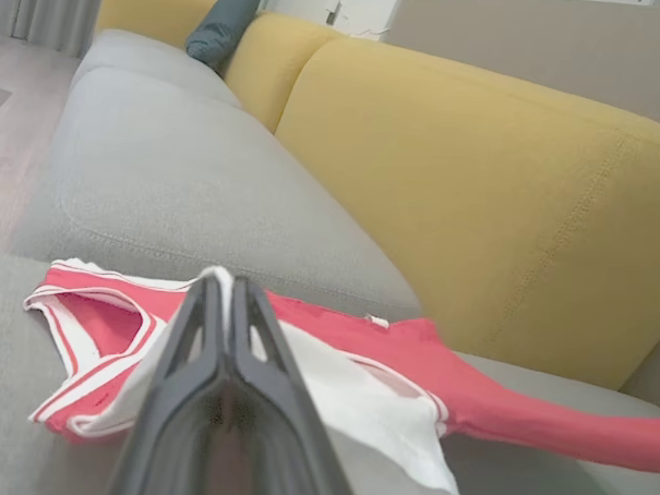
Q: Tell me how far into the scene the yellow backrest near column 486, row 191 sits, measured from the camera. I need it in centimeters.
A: 84.9
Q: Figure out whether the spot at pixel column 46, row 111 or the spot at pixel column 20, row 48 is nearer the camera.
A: spot at pixel column 46, row 111
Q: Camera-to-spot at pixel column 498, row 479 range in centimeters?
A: 39.6
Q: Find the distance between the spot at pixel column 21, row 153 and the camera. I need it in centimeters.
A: 153.0
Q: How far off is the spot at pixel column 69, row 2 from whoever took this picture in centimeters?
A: 318.7
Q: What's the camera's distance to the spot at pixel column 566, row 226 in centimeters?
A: 74.5
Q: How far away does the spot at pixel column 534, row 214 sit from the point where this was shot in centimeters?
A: 76.7
